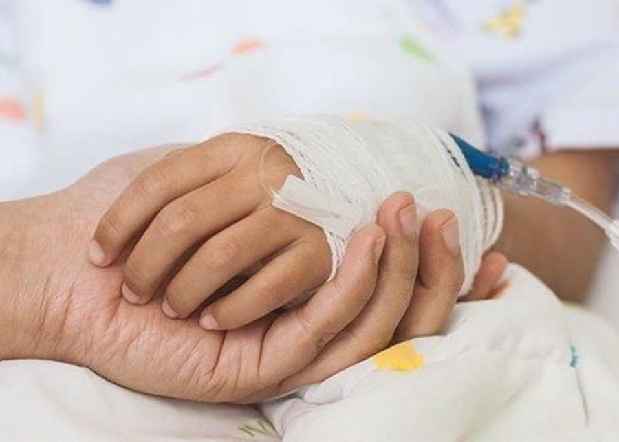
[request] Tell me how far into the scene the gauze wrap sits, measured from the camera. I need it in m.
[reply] 0.528 m
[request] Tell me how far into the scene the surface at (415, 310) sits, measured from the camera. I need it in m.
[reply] 0.531 m
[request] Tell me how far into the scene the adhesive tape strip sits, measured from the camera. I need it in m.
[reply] 0.500 m
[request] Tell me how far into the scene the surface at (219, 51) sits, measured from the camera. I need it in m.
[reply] 0.706 m
